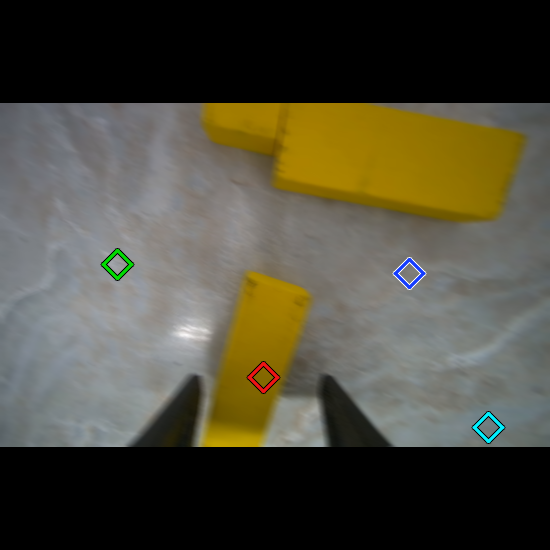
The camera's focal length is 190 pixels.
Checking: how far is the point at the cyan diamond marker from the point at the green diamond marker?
21.8cm
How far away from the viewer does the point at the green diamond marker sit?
9.8cm
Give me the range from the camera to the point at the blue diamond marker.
9.5cm
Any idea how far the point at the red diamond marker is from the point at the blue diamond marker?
8.5cm
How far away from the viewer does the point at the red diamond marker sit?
8.9cm
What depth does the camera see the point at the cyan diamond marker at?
10.8cm
